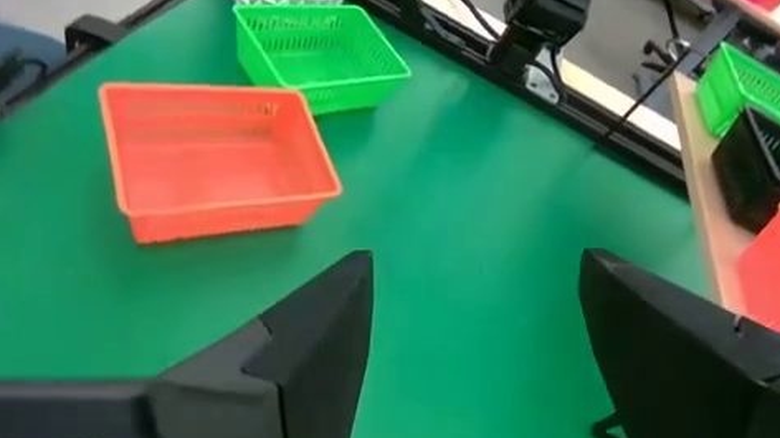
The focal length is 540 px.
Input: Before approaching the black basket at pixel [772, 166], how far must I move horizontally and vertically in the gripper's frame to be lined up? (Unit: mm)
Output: 263 millimetres to the right, 81 millimetres down
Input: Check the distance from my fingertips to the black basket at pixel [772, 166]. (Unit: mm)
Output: 408 millimetres
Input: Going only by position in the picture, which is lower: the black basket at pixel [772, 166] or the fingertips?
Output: the fingertips
